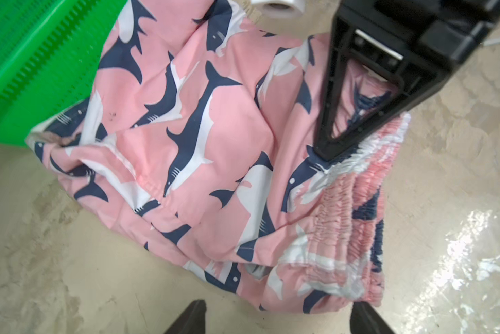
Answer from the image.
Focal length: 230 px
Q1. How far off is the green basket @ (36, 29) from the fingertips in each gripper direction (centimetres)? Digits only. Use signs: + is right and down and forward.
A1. -25.7, -11.5, +21.7

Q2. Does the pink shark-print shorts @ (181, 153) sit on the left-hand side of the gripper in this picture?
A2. yes

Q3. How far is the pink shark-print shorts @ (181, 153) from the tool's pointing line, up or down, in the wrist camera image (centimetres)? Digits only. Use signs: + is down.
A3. -0.2

